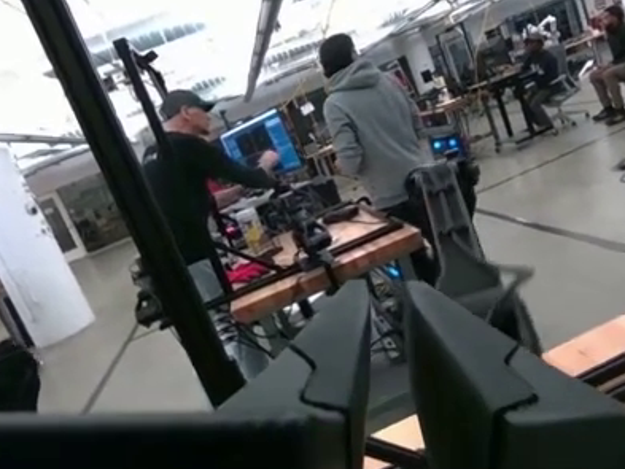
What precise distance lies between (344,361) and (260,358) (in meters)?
2.14

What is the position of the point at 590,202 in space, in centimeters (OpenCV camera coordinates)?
(208.4, -23.9, 373.2)

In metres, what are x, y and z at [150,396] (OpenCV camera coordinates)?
(-1.056, 1.060, 3.497)

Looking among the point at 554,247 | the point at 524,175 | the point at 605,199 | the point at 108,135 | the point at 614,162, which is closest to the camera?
the point at 108,135

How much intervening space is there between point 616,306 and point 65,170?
502.6cm

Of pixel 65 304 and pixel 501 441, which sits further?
pixel 65 304

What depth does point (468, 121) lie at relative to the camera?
19.900 feet

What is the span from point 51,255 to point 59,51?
5.23 metres

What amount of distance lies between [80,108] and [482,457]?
0.61 m

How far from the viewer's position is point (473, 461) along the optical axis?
6.9cm

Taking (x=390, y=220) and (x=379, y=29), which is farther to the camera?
(x=379, y=29)

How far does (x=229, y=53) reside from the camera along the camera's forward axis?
5227mm

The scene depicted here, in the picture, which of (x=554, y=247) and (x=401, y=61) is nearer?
(x=554, y=247)

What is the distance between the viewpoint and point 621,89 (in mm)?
5173

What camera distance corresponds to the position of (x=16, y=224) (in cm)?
510.3

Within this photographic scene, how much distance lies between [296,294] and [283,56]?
4109 millimetres

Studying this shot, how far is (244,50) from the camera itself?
5.25m

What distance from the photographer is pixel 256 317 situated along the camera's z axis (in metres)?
1.90

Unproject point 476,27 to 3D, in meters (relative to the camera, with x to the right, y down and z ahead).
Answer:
(1.801, -2.271, 5.485)

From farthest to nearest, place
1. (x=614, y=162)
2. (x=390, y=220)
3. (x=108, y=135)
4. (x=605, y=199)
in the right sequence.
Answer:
1. (x=614, y=162)
2. (x=605, y=199)
3. (x=390, y=220)
4. (x=108, y=135)

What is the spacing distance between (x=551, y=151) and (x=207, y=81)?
12.167 ft

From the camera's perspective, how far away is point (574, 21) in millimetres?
5285

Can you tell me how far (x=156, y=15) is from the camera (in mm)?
4971
